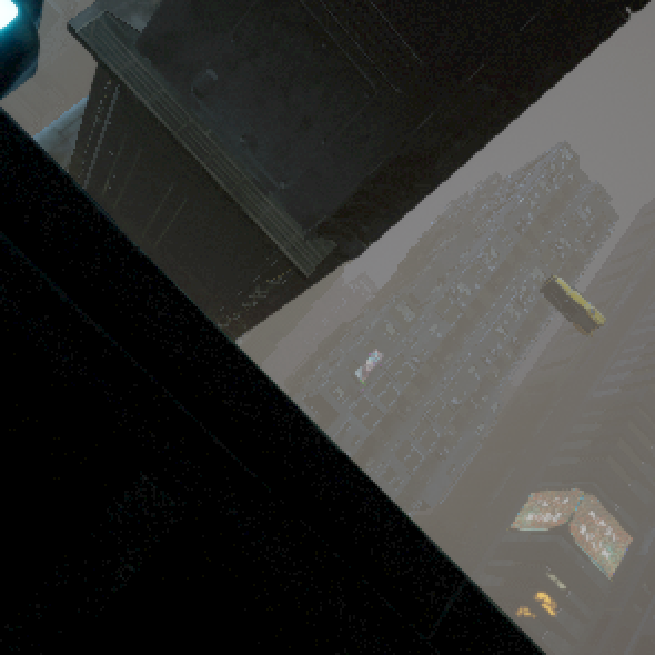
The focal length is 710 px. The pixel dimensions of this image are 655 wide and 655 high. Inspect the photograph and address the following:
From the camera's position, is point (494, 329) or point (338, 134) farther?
point (494, 329)

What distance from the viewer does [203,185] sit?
533 inches

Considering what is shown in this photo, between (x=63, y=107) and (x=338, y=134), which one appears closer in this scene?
(x=338, y=134)

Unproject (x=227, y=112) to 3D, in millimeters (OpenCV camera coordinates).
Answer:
(-1721, -3506, 12427)

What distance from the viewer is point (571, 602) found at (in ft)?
243

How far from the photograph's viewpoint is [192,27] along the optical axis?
12009 millimetres

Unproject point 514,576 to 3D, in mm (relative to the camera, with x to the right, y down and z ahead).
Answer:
(20114, 27252, 75683)

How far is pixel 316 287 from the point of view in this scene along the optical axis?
246 feet

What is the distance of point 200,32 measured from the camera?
39.4 feet

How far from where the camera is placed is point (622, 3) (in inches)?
427

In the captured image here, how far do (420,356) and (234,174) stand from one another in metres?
60.8

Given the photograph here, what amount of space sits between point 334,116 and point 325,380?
57152 mm

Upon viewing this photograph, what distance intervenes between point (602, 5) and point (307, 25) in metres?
4.16

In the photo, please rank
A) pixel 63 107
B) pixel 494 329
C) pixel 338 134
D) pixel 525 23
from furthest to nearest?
pixel 494 329, pixel 63 107, pixel 338 134, pixel 525 23

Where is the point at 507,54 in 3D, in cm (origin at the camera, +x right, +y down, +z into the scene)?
(253, -382, 1111)

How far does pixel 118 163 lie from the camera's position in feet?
48.5

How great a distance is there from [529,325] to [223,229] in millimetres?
71808

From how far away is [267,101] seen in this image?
40.0 ft

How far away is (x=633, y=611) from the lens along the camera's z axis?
7428cm

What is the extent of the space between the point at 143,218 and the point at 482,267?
2600 inches

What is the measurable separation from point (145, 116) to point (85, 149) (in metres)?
3.56

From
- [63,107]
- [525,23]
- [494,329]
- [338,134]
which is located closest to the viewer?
[525,23]

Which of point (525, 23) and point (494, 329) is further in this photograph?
point (494, 329)
